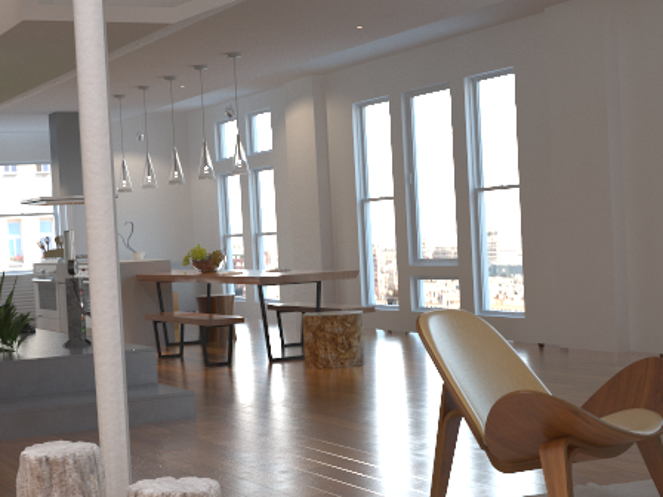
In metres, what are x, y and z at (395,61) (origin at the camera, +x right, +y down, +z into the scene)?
(0.62, -1.81, 12.83)

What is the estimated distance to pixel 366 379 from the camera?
8.99 m

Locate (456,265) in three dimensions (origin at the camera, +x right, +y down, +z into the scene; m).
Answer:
(1.14, 0.16, 12.08)

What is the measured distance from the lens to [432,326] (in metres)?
4.42

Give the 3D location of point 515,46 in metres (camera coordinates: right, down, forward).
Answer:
(1.54, -1.69, 11.14)

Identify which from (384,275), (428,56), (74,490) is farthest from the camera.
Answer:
(384,275)

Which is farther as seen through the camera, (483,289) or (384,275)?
(384,275)

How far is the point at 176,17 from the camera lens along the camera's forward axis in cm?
755

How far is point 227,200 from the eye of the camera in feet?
55.4

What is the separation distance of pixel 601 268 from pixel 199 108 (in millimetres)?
8148

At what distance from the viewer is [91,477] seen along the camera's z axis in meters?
3.86

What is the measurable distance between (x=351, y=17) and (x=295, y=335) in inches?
183

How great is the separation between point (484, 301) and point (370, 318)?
1949 mm

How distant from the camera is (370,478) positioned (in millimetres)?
5403

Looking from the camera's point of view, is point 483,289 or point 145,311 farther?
point 145,311

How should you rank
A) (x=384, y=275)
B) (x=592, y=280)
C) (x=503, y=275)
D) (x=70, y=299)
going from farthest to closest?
(x=384, y=275)
(x=503, y=275)
(x=592, y=280)
(x=70, y=299)

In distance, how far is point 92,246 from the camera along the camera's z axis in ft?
14.2

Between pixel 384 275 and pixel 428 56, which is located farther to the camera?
pixel 384 275

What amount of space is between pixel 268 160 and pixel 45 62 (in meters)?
6.75

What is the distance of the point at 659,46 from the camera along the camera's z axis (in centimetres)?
963

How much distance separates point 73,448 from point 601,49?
704 centimetres

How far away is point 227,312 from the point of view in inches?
508

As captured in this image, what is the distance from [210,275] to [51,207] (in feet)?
22.8
